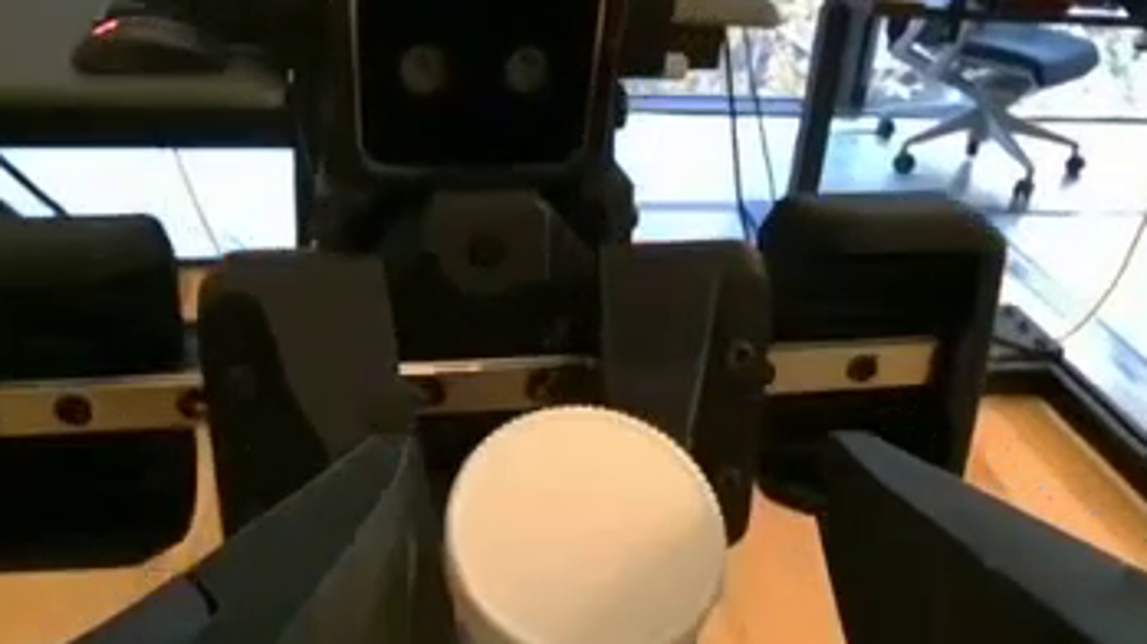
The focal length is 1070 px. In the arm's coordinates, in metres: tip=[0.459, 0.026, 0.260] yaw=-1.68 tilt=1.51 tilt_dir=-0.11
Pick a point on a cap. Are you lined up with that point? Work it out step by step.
Cap: at (586, 540)
Spot straight below the gripper: (637, 472)
Offset right in the image: about -0.005 m
Offset up in the image: about -0.010 m
Image right, in the arm's axes = (cos(yaw), sin(yaw)) = (cos(-1.68), sin(-1.68)) = (-0.109, -0.994)
Image up, in the arm's axes = (-sin(yaw), cos(yaw)) = (0.994, -0.109)
Move = offset right * image right + offset up * image up = -0.005 * (-0.109, -0.994) + (-0.010) * (0.994, -0.109) = (-0.009, 0.006) m
New position = tip + move = (0.459, 0.026) + (-0.009, 0.006) = (0.450, 0.032) m
Length of the move = sqrt((-0.009)^2 + 0.006^2) = 0.011 m
Lined up (within 0.02 m)? 0.011 < 0.02, so yes
